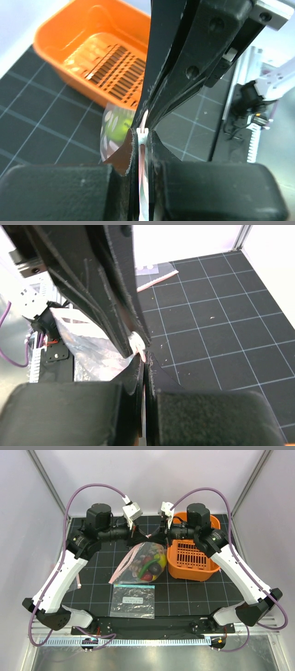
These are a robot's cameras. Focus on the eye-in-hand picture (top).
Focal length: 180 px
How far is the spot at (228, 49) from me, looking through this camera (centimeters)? 13.4
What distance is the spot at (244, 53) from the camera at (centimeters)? 71.6
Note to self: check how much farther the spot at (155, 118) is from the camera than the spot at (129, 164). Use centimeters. 6.9
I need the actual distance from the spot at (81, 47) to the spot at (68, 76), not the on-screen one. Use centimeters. 22.4
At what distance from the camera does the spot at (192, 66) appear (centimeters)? 11.8
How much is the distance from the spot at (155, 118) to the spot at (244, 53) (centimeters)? 72.2
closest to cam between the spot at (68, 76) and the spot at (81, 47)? spot at (68, 76)
